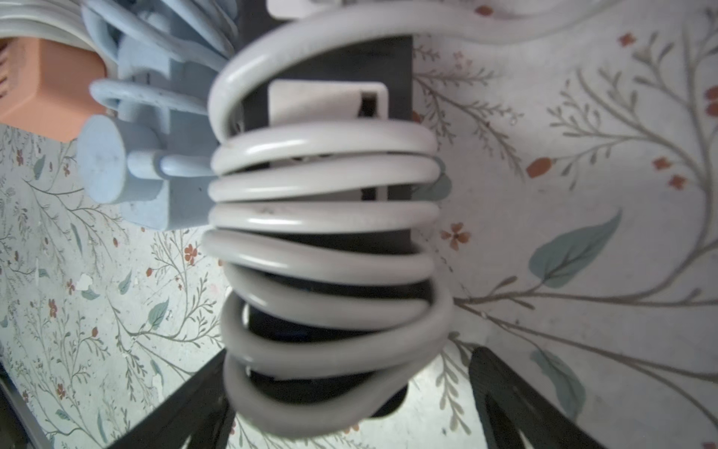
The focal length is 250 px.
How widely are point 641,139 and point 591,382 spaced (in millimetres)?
80

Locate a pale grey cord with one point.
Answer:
[326, 217]

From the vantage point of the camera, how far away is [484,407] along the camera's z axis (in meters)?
0.086

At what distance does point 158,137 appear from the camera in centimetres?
11.1

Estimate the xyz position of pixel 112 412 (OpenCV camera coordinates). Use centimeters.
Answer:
(-20.9, 15.4, 21.5)

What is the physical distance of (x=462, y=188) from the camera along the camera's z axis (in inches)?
4.13

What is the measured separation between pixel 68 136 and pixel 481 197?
262 millimetres

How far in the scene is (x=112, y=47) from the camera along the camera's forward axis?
0.123 meters

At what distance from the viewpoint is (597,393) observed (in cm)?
8.9

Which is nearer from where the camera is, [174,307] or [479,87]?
[479,87]

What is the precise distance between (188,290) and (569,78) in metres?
0.230

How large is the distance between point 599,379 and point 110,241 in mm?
319

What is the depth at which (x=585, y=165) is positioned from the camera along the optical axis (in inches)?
3.51

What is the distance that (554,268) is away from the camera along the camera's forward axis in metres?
0.093

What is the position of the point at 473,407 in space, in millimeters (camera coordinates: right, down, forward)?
(49, 73, 105)

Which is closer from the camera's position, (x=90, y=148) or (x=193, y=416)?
(x=193, y=416)

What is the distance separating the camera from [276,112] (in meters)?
0.066

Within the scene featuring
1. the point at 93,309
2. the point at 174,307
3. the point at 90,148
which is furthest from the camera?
the point at 93,309
